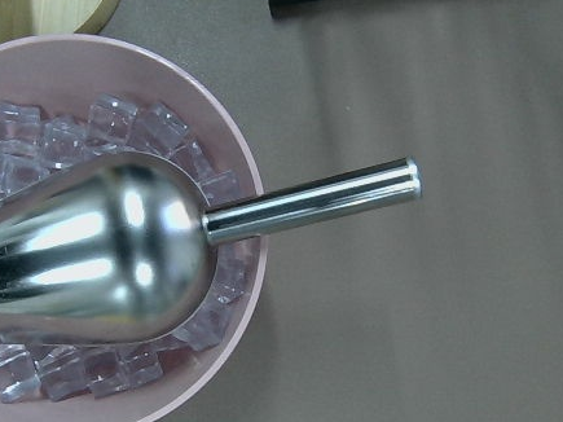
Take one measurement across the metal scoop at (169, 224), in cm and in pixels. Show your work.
Real span ≈ 8.0 cm
Edges: (169, 162), (169, 330)
Span in pixels = 330 − 162 = 168 px
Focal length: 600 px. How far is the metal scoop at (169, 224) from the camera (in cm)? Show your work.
Depth = focal length × real span ÷ span in pixels = 600 × 8.0 ÷ 168 = 28.6 cm
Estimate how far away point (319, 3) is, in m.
0.389
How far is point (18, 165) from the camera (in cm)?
32.8
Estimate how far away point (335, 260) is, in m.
0.378
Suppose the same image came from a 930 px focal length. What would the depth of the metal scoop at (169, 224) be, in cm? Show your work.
Depth = focal length × real span ÷ span in pixels = 930 × 8.0 ÷ 168 = 44.3 cm
